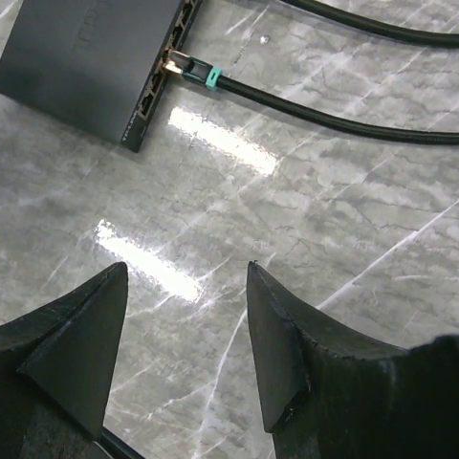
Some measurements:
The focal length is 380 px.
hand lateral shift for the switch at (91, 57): Left 2.3 inches
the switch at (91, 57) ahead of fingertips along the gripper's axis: 5.3 inches
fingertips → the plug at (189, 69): 5.0 inches
